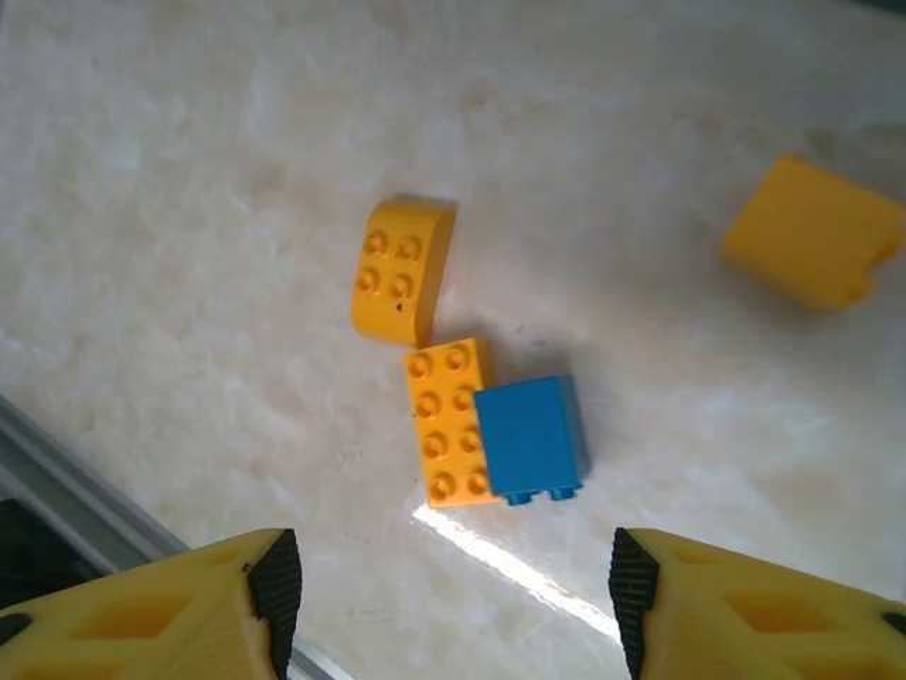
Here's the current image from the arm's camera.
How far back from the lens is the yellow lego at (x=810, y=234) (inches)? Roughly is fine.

6 inches

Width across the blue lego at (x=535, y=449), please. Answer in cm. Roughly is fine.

4 centimeters

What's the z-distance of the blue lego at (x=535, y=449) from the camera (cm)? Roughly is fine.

19 centimeters

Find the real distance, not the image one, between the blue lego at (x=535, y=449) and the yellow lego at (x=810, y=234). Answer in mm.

108 millimeters

